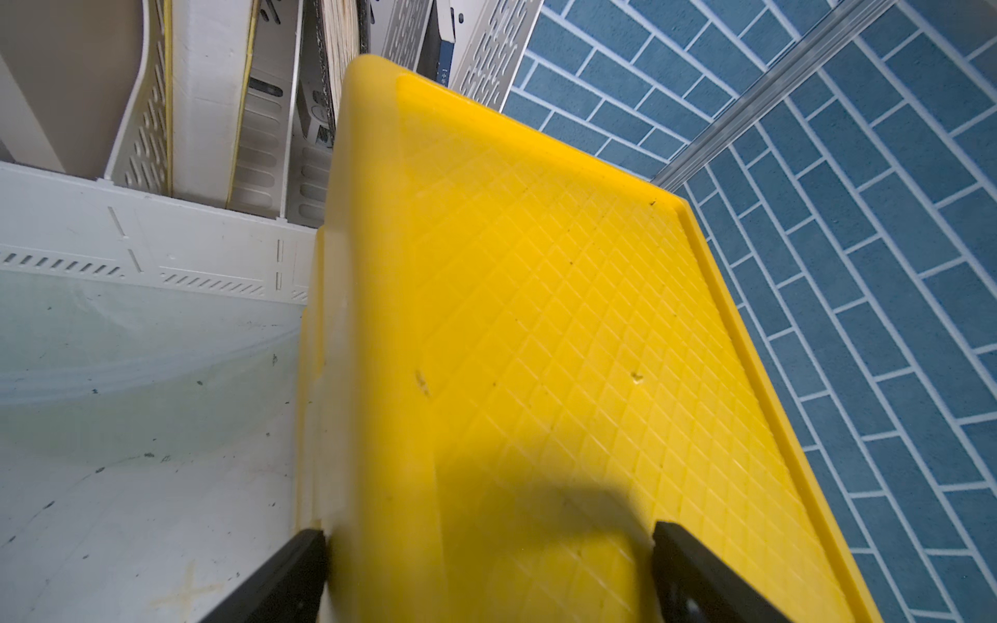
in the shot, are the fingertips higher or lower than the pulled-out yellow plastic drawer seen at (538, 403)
Lower.
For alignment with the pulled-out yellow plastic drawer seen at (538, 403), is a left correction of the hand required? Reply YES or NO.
NO.
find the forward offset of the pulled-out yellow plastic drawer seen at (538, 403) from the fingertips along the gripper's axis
Roughly 1.1 centimeters.
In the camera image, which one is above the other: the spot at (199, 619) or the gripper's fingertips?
The gripper's fingertips.
